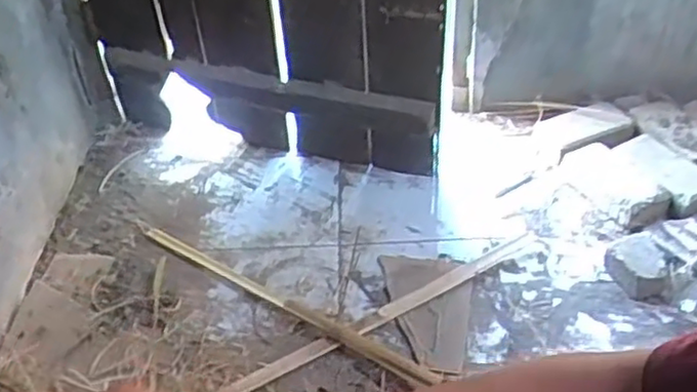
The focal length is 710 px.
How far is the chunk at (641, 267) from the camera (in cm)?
134.5
